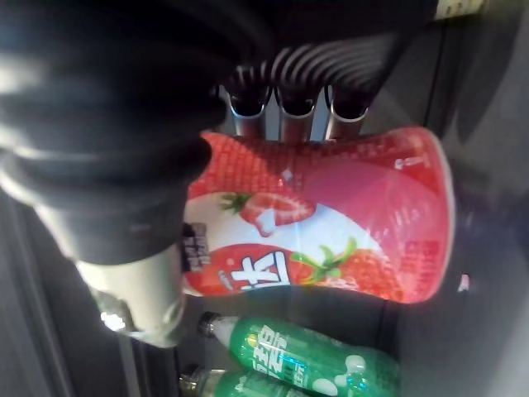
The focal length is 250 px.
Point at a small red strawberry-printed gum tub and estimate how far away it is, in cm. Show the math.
Pixel: (351, 215)
Edges: (316, 285), (321, 143)
Apparent size = √((321 − 316)² + (285 − 143)²) = 142 px
Physical size ≈ 5.2 cm
Depth = focal length × physical size ÷ apparent size = 250 × 5.2 ÷ 142 = 9.2 cm
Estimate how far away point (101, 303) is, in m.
0.072
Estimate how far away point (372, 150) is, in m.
0.086
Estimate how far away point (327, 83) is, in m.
0.077
